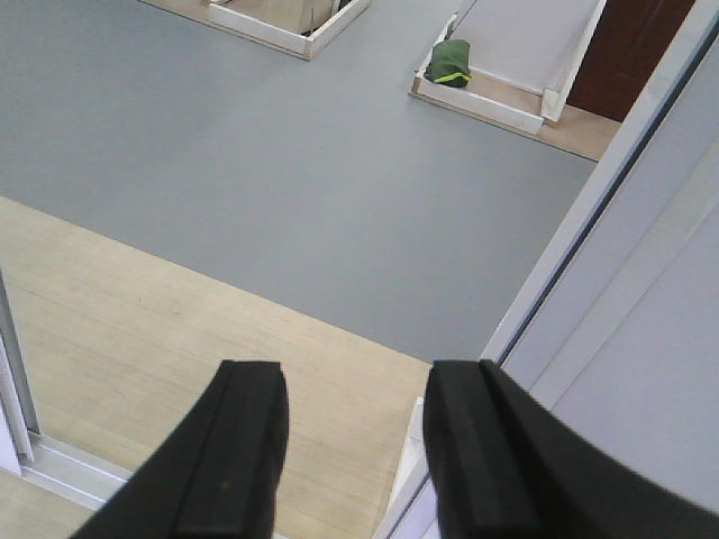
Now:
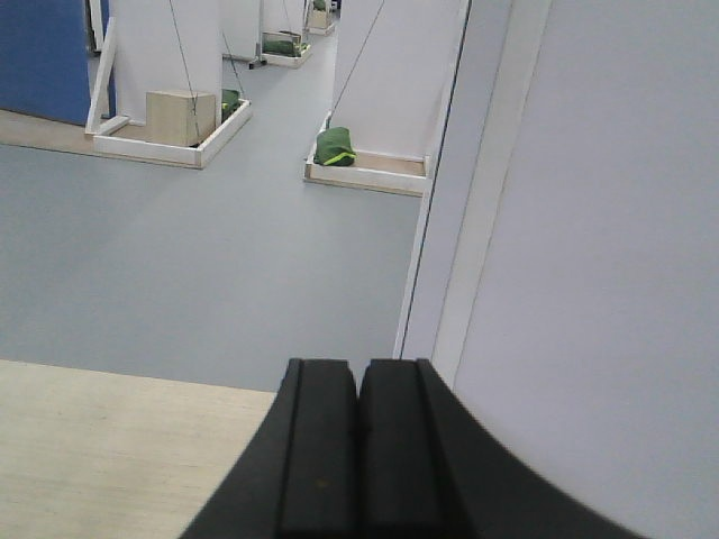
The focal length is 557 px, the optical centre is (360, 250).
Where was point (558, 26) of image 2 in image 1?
out of view
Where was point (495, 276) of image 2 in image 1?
[598, 372]
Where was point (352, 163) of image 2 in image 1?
[464, 85]
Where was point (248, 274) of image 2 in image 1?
[333, 192]
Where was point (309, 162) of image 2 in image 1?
[419, 75]
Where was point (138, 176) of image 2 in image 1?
[246, 57]
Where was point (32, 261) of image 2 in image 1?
[134, 133]
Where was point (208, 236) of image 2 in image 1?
[302, 140]
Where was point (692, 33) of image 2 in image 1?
out of view
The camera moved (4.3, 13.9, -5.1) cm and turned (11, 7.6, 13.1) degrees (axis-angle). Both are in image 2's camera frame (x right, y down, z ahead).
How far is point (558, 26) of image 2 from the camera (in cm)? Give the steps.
In image 1: out of view, so can't triangulate
Depth by eye ≈ 46.5 cm
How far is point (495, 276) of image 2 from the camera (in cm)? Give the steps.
In image 1: (598, 372)
Lens distortion: small
Without the rotation = (598, 372) rotated by (-11, -7.6, -13.1) degrees = (558, 430)
Parallax in y = 430 - 276 = 154 px
Pixels from centre = 430 - 250 = 180 px
Depth = (focal length * move down - pixels from centre * move ahead) / parallax = (557 * 13.9 - 180 * (-5.1)) / 154 = (7742.3 - (-918)) / 154 = 8660.3 / 154 = 56.2 cm
